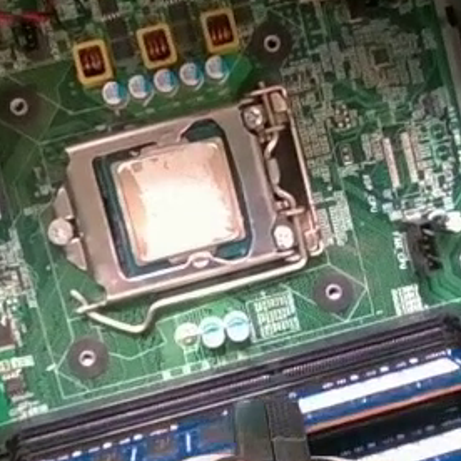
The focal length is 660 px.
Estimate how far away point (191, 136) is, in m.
0.19
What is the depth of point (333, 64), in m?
0.19
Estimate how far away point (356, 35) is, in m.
0.19
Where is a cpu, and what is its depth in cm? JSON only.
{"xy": [179, 204], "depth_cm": 18.7}
